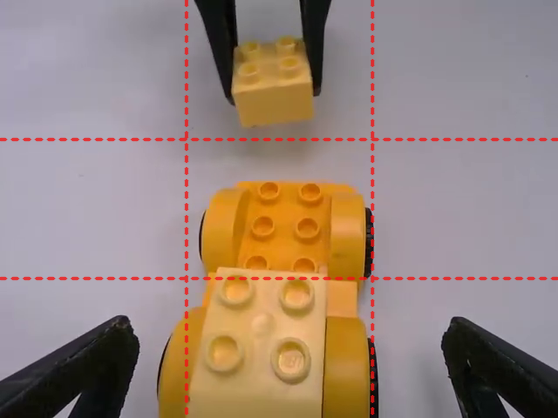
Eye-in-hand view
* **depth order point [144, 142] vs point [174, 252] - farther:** point [144, 142]
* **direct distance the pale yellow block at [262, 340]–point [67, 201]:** 140 mm
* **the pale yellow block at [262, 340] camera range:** 87 mm
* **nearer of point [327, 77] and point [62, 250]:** point [62, 250]
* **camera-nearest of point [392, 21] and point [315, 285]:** point [315, 285]
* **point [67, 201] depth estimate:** 171 mm
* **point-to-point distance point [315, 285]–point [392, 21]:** 228 mm
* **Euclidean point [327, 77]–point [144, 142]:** 117 mm
